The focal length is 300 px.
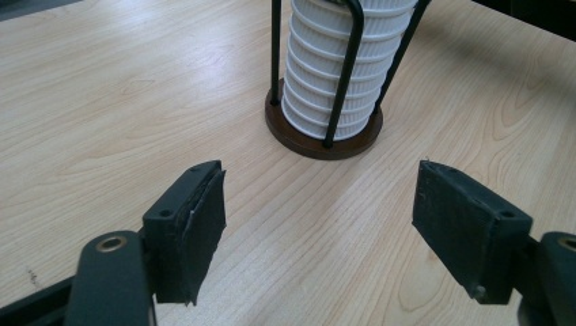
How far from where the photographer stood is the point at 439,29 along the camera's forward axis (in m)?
0.405

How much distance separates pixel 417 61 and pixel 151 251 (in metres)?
0.365

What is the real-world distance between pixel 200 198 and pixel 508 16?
22.55 inches

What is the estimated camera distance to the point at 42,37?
30.6cm

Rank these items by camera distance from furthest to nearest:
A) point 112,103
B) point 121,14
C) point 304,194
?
1. point 121,14
2. point 112,103
3. point 304,194

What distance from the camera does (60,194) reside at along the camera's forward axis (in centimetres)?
20.1

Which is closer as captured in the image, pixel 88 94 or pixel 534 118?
pixel 88 94

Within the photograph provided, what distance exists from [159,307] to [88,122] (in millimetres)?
166

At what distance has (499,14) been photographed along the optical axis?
455mm

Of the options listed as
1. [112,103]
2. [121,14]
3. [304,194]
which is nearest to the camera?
[304,194]

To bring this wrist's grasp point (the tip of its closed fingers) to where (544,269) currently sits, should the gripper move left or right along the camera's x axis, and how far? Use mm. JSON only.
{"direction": "right", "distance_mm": 41}

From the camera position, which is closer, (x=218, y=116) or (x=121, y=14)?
(x=218, y=116)

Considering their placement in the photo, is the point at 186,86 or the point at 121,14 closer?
the point at 186,86

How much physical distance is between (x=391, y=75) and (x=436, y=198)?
0.553 feet

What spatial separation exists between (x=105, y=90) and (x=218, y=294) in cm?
21.2

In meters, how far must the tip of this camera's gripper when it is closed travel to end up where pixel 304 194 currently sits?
0.109

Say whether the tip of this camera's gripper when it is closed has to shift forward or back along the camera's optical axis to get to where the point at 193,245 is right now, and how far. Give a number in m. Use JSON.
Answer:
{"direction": "back", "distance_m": 0.037}

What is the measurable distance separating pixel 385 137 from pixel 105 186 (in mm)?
229

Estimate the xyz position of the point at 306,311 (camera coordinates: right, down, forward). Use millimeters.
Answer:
(11, 88, 172)

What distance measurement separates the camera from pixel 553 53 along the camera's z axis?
1.287 feet

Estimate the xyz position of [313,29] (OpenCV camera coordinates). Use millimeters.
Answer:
(16, -81, 178)

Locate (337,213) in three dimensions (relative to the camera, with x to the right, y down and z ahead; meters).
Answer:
(0.037, 0.038, 0.213)

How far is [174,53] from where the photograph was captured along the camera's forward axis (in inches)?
12.21

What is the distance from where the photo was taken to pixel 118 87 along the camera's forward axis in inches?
10.64

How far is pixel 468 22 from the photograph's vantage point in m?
0.427

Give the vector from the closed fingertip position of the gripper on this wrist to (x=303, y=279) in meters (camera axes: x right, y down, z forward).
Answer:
(0.000, 0.066, 0.070)

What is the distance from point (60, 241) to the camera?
0.182 metres
